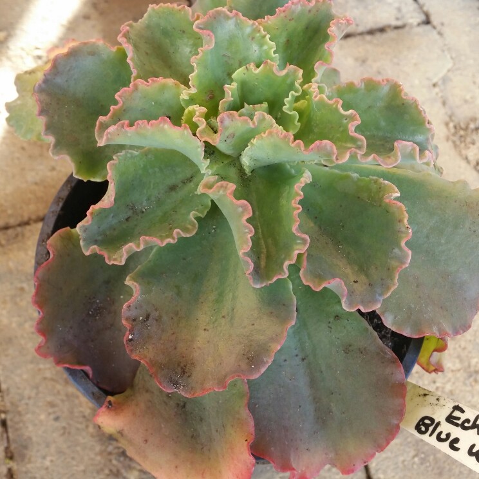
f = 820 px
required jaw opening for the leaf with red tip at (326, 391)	7.2 cm.
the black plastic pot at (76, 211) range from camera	38.3 cm.
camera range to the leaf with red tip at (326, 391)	32.9 cm.
